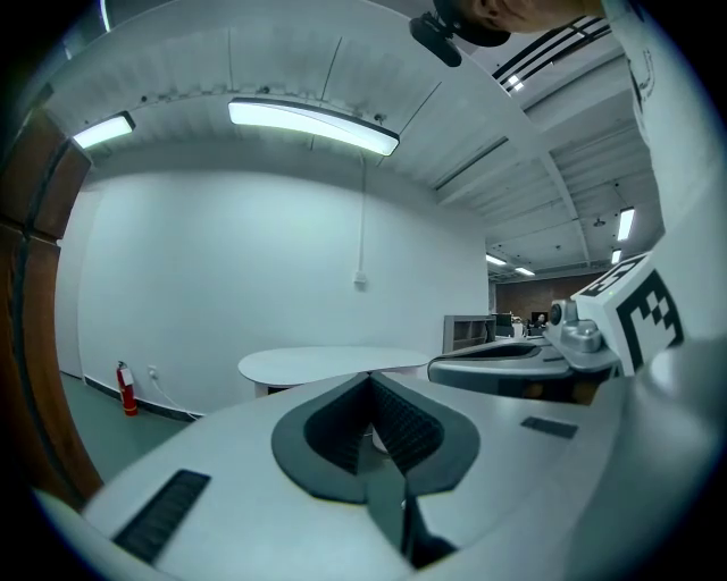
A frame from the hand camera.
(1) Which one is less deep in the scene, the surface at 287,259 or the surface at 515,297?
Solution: The surface at 287,259
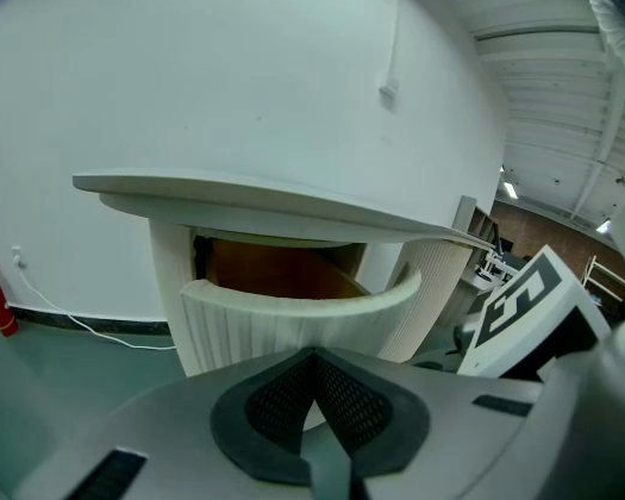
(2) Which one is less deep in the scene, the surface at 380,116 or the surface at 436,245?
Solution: The surface at 436,245
